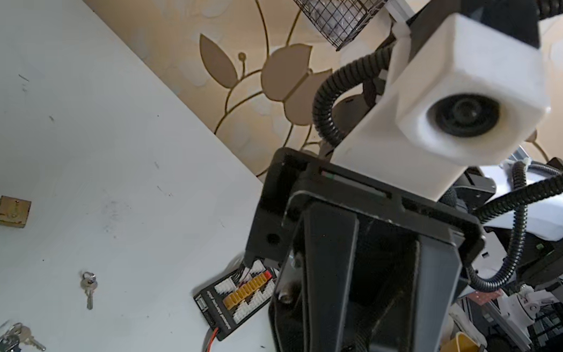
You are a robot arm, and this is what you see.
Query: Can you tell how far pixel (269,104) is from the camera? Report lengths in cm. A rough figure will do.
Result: ~77 cm
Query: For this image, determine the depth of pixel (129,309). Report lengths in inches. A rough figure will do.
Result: ~18 in
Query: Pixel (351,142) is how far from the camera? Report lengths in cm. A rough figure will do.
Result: ~14 cm
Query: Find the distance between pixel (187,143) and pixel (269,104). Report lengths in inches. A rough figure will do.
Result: ~7 in
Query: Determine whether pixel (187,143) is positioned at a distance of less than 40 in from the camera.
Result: yes
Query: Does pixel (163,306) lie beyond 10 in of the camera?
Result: yes
